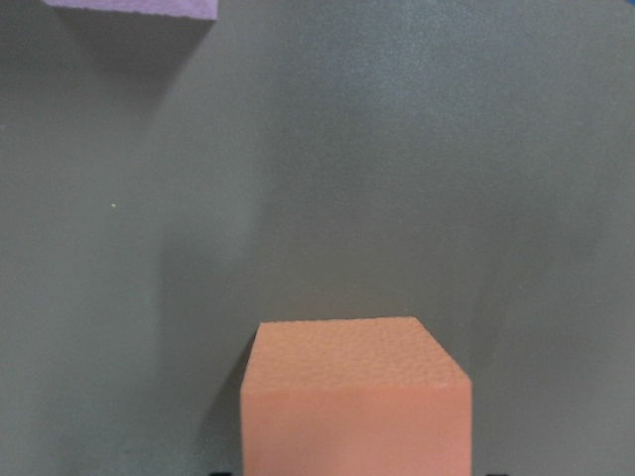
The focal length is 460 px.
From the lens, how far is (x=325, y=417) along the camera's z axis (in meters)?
0.115

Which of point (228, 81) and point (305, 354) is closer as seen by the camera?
point (305, 354)

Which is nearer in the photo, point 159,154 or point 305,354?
point 305,354

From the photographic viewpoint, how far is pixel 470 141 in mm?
177

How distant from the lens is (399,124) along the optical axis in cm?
17.5

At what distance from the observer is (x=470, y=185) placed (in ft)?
0.586

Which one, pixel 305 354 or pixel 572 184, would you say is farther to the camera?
pixel 572 184

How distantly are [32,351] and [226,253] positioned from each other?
0.084 metres

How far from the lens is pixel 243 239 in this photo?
0.176 meters

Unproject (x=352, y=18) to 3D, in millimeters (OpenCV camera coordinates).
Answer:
(13, -81, 170)

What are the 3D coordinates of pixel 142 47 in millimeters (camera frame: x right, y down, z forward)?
(-64, -69, 167)

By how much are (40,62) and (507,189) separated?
0.182 meters

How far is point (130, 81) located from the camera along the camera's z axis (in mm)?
168

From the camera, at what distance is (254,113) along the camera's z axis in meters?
0.172

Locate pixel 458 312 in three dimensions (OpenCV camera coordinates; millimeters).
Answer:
(56, 31, 183)

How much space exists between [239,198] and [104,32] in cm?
7.7

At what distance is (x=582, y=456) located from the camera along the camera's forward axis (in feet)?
0.629

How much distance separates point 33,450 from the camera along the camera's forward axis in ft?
0.586

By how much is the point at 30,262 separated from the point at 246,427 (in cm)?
11.3

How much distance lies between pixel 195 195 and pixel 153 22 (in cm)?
6.5

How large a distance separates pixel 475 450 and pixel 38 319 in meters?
0.182
